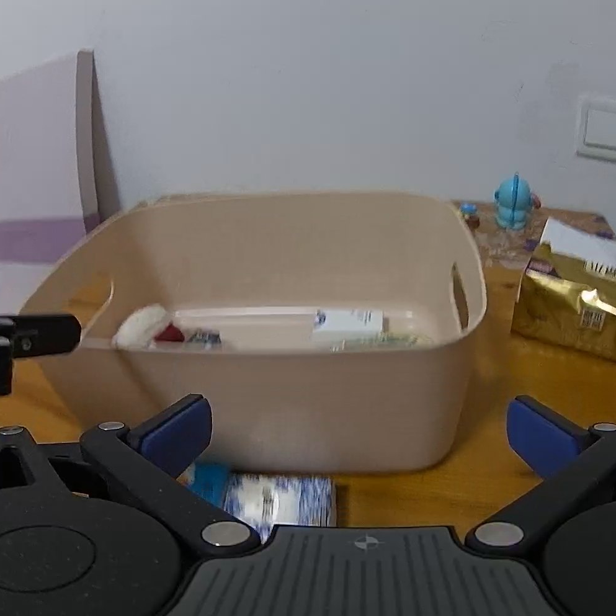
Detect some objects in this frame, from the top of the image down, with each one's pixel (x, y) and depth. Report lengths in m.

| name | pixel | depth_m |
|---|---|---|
| blue toy figurine | [513, 198] | 0.562 |
| beige plastic bin | [257, 268] | 0.411 |
| white small box | [330, 325] | 0.399 |
| white and red object | [145, 325] | 0.347 |

